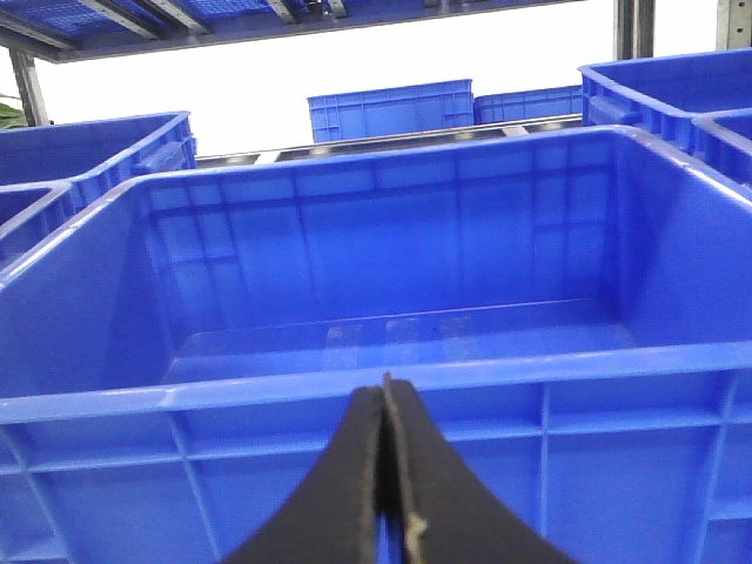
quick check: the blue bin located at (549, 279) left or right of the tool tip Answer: Right.
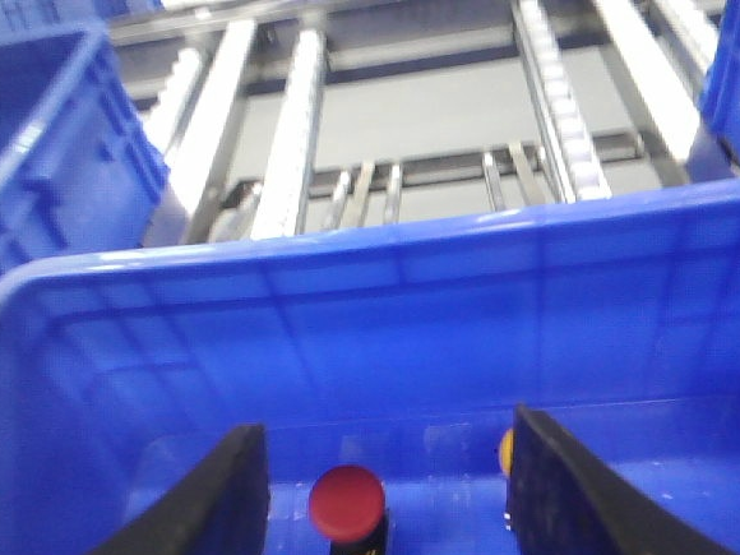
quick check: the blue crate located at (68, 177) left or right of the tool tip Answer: Left.
